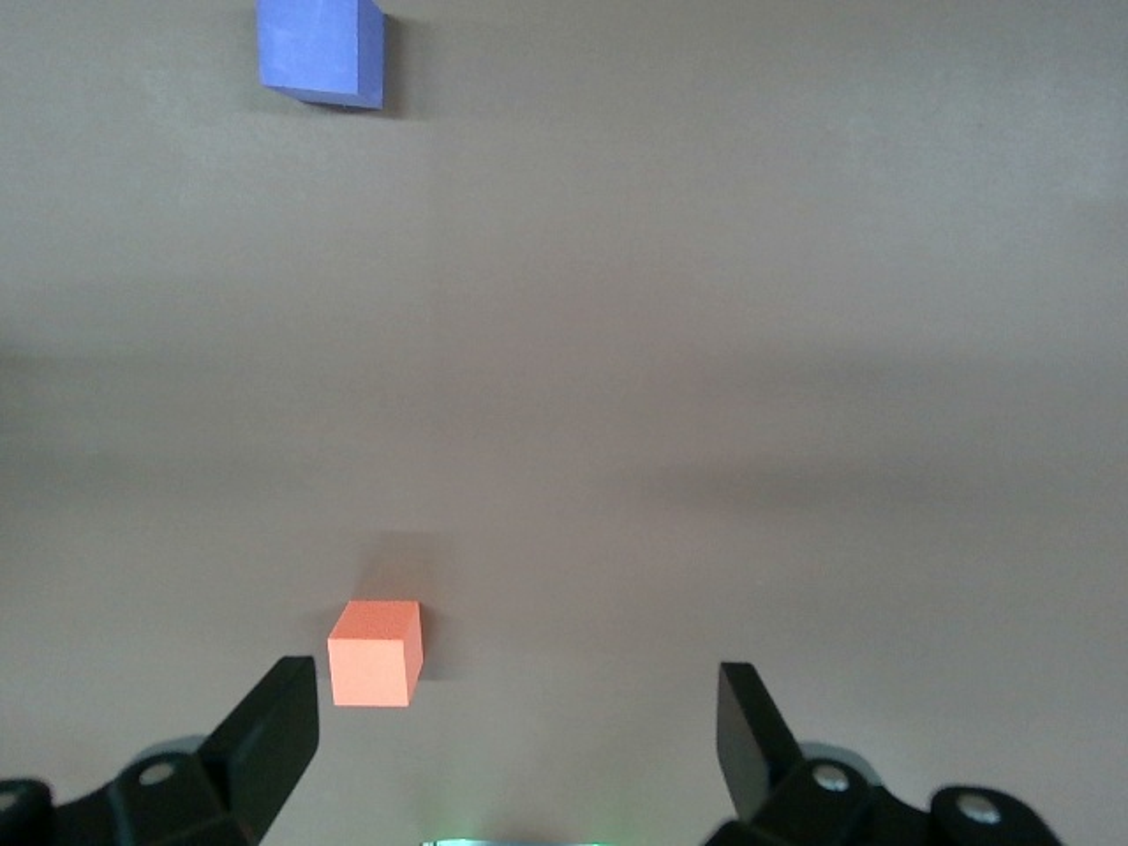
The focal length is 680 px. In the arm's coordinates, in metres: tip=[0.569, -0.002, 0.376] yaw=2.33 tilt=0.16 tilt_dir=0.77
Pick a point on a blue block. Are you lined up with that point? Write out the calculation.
Blue block: at (319, 44)
Where the gripper would land: (548, 367)
Error right in the picture ≈ -0.131 m
Error up in the picture ≈ 0.212 m
Picture right, in the arm's axes = (cos(yaw), sin(yaw)) = (cos(2.33), sin(2.33)) = (-0.688, 0.725)
Picture up, in the arm's axes = (-sin(yaw), cos(yaw)) = (-0.725, -0.688)
Move = error right × picture right + error up × picture up = -0.131 × (-0.688, 0.725) + 0.212 × (-0.725, -0.688) = (-0.064, -0.241) m
Goal = tip + move = (0.569, -0.002) + (-0.064, -0.241) = (0.505, -0.243) m
Length of the move = √((-0.064)² + (-0.241)²) = 0.249 m
Lined up (within 0.02 m)? 0.249 ≥ 0.02, so no
